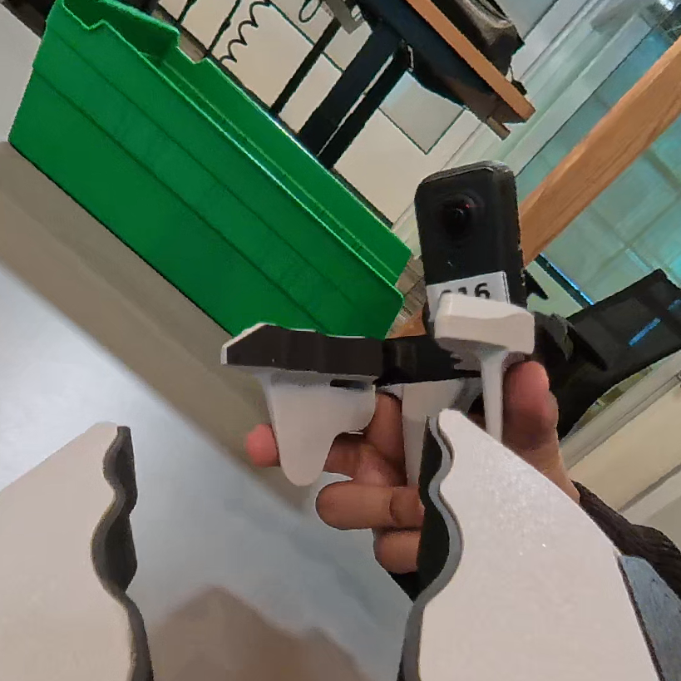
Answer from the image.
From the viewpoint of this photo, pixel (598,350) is 88.5 inches away.
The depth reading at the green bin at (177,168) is 17.6 inches.
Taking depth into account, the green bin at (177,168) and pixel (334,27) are 117.8 inches apart.
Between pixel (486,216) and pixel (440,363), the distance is 3.0 inches.
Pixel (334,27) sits 126.0 inches from the camera.
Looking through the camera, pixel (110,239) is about 18.2 inches away.
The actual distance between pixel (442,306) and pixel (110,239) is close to 12.9 inches.
